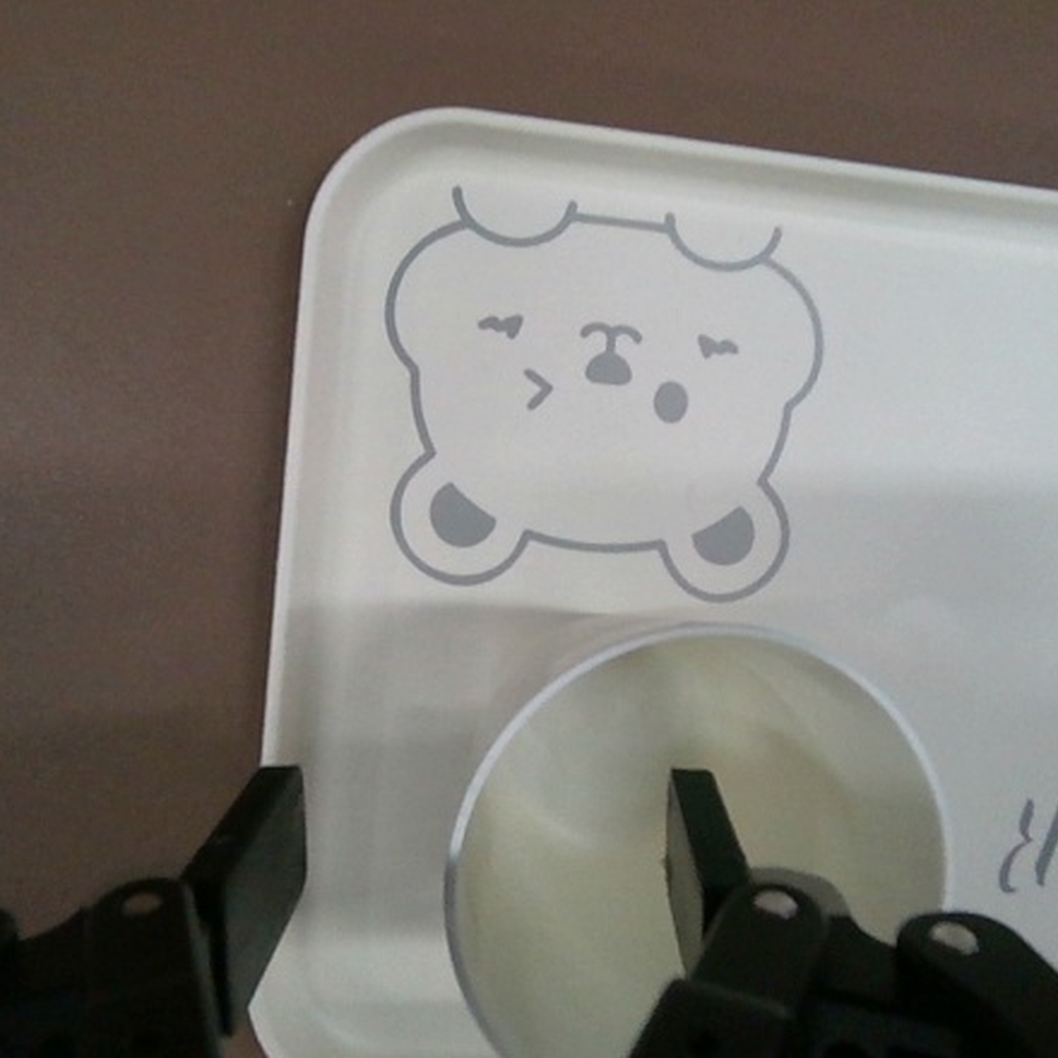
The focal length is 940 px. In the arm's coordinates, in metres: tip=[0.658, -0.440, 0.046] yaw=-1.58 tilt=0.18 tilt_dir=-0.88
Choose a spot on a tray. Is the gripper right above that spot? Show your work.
Tray: pixel (936, 450)
Where the gripper would land: (476, 809)
Gap right in the image ≈ 0.116 m
Gap up in the image ≈ 0.072 m
Image right, in the arm's axes = (cos(yaw), sin(yaw)) = (cos(-1.58), sin(-1.58)) = (-0.009, -1.000)
Image up, in the arm's axes = (-sin(yaw), cos(yaw)) = (1.000, -0.009)
Move = gap right × image right + gap up × image up = 0.116 × (-0.009, -1.000) + 0.072 × (1.000, -0.009) = (0.071, -0.117) m
Target = tip + move = (0.658, -0.440) + (0.071, -0.117) = (0.729, -0.557) m
Distance to move = √(0.071² + (-0.117)²) = 0.137 m
Lined up (within 0.02 m)? 0.137 ≥ 0.02, so no
